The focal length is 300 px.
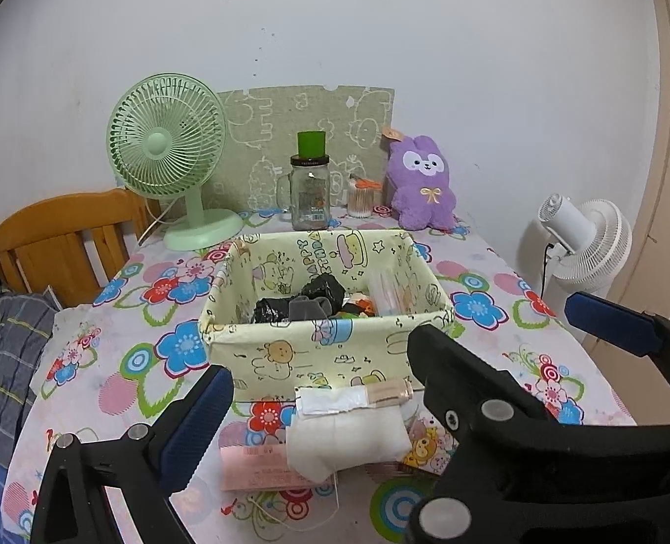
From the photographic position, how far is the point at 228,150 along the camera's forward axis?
0.618 meters

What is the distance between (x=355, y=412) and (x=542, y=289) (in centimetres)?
74.8

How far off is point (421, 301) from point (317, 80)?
53.6cm

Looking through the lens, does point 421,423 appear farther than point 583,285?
No

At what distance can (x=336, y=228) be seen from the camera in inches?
23.23

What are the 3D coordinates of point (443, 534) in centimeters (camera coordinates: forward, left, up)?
(2.7, -1.3, -3.4)

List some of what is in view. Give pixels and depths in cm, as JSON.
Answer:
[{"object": "fabric basket", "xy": [324, 346], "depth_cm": 21.6}]

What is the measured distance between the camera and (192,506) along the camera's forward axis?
0.164m

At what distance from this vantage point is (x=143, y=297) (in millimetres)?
401

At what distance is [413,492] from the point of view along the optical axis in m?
0.181

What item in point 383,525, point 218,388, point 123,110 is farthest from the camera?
point 123,110

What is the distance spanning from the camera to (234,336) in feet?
0.658

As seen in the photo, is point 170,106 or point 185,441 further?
point 170,106

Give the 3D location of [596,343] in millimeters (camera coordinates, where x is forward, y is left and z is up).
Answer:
(929, -1136, -305)

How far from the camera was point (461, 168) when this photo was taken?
68.1cm

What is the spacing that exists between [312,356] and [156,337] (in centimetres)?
23.7

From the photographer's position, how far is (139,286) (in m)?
0.424

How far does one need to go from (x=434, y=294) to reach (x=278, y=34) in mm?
614
